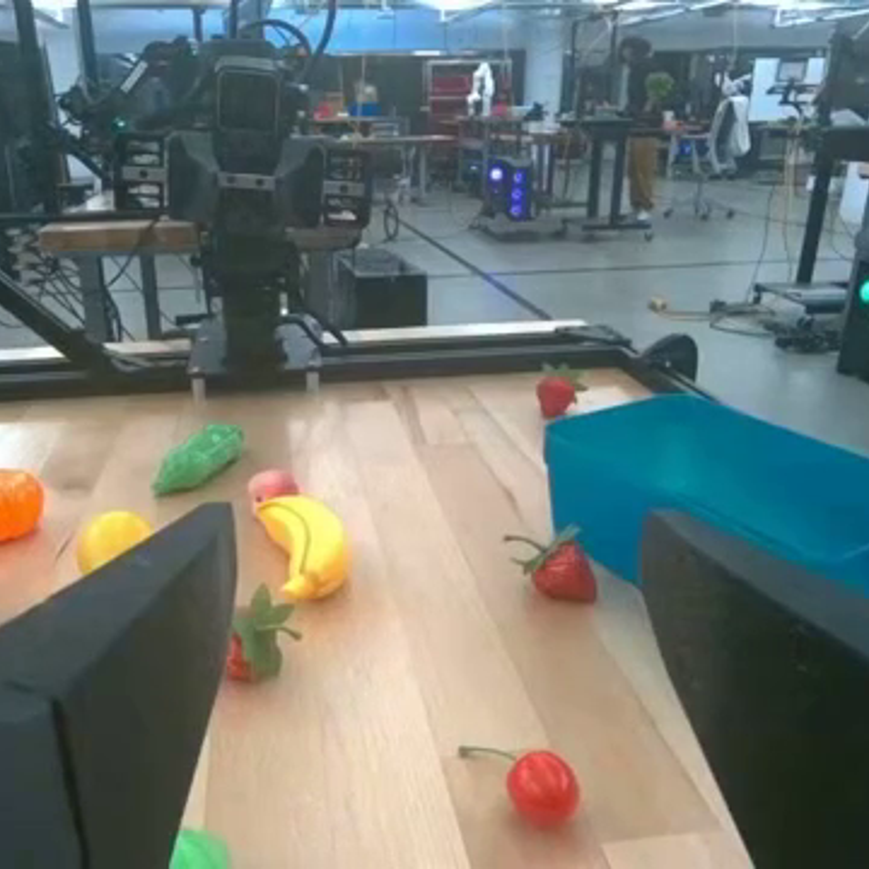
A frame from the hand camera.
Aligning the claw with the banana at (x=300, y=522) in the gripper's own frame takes 0.045 m to the left and 0.153 m down.
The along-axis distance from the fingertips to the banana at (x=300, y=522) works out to 0.310 m.
